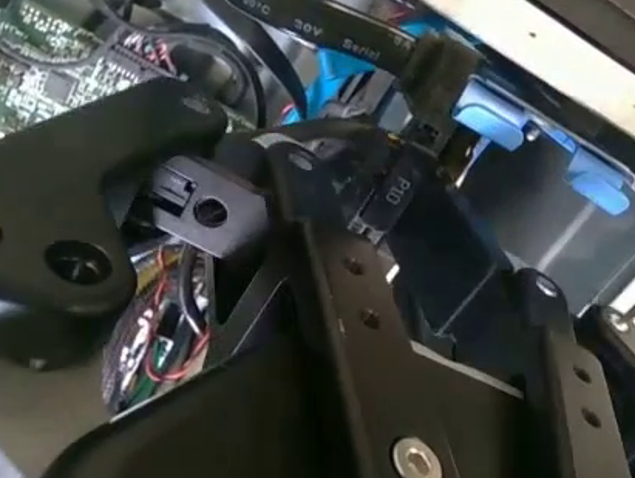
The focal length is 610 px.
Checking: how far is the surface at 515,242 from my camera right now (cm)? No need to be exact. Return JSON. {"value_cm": 21}
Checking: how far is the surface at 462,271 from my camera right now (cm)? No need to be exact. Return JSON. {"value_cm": 13}
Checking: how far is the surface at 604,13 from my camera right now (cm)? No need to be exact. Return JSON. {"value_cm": 11}
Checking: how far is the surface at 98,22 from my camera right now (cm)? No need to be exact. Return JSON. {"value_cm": 27}
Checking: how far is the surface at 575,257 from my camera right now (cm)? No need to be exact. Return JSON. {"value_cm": 18}
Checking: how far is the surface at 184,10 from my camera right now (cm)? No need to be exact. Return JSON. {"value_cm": 26}
